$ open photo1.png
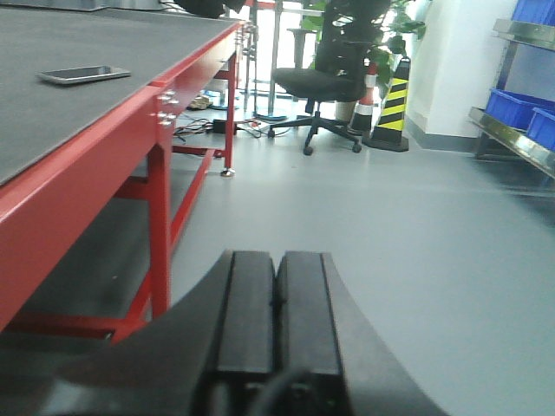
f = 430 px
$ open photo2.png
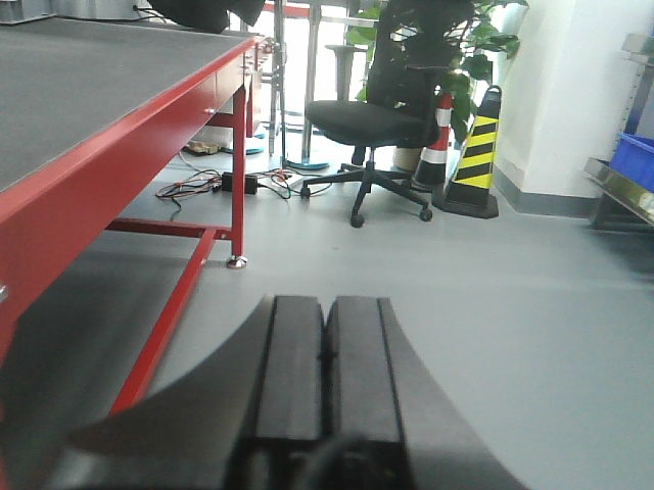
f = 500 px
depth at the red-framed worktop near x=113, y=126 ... 0.66 m
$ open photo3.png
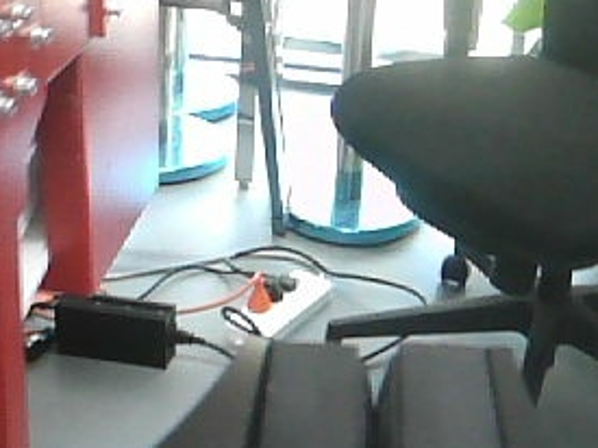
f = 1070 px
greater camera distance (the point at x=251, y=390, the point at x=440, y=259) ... the point at x=440, y=259
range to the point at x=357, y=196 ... 2.04 m
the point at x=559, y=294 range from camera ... 1.53 m
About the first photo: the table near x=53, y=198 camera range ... 0.42 m
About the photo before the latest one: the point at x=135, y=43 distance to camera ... 1.40 m
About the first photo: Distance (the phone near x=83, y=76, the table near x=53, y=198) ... 0.37 m
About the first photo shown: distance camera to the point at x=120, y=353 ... 0.07 m
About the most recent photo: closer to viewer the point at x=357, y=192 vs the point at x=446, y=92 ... the point at x=446, y=92
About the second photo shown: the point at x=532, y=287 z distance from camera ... 1.89 m
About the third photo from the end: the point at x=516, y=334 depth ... 1.41 m
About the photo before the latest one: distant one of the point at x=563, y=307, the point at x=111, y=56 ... the point at x=563, y=307
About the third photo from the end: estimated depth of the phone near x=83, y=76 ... 0.72 m
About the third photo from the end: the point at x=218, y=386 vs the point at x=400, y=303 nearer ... the point at x=218, y=386
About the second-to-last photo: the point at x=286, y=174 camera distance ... 2.70 m
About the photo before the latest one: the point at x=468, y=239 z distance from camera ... 2.23 m
